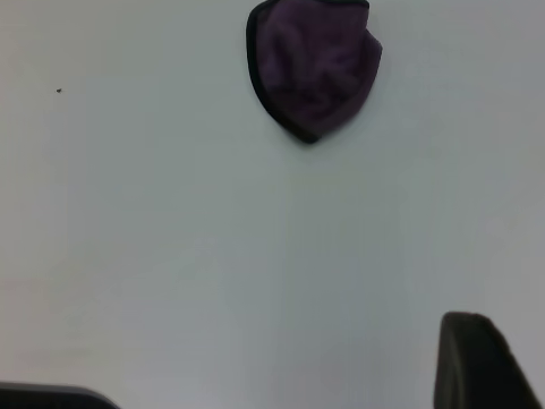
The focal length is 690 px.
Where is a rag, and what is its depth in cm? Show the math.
Location: (313, 66)
Edge pixels: (245, 36), (372, 86)
Apparent size = sqrt((372 - 245)**2 + (86 - 36)**2) = 136 px
True size ~ 12.3 cm
Depth = focal length * true size / apparent size = 690 * 12.3 / 136 = 62.4 cm
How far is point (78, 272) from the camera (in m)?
0.499
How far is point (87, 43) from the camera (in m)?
0.610
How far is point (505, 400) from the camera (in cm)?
9.4
